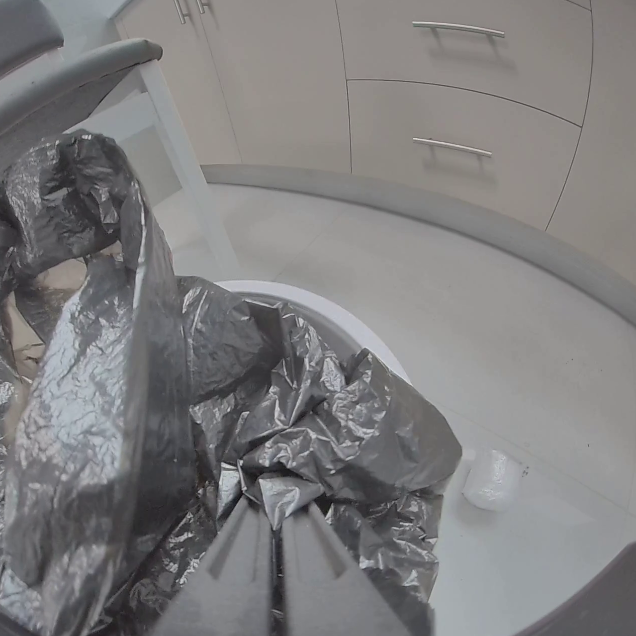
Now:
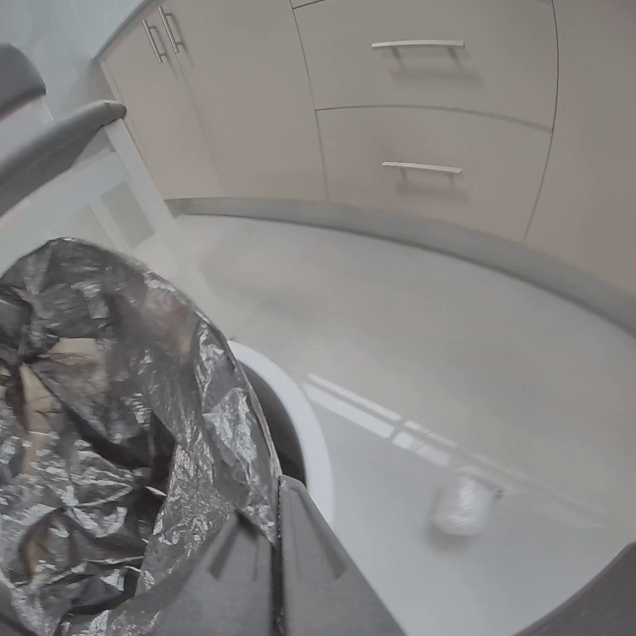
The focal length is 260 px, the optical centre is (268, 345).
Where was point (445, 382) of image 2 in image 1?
[470, 359]
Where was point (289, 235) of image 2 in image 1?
[307, 207]
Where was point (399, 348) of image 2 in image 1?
[425, 323]
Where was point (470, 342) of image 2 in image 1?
[492, 322]
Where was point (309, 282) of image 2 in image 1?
[331, 254]
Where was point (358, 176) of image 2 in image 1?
[386, 150]
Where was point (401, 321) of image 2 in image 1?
[426, 296]
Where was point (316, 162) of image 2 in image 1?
[343, 133]
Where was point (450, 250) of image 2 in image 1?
[471, 232]
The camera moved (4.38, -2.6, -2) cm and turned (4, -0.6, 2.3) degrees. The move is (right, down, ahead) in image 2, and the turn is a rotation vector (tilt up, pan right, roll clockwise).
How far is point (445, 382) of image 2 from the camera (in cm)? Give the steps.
Same point in image 1: (470, 359)
Lens distortion: too large to triangulate
Estimated depth ~ 37.1 cm
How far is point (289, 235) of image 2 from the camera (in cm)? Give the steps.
Same point in image 1: (307, 207)
Lens distortion: too large to triangulate
Estimated depth ~ 74.7 cm
